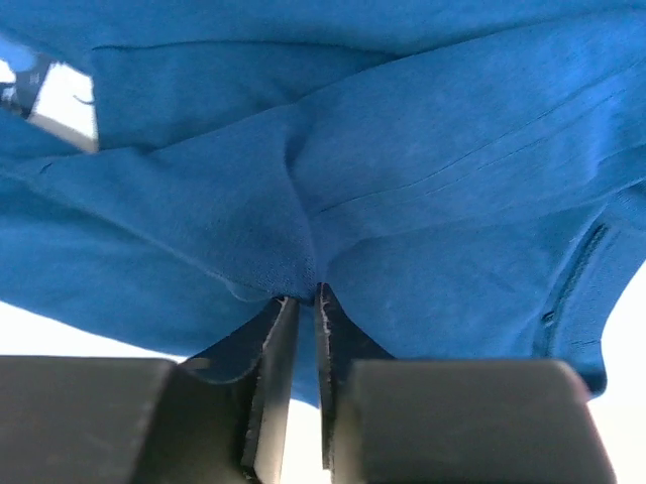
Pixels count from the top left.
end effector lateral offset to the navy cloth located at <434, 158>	Right: 4.3 cm
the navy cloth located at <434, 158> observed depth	13.1 cm
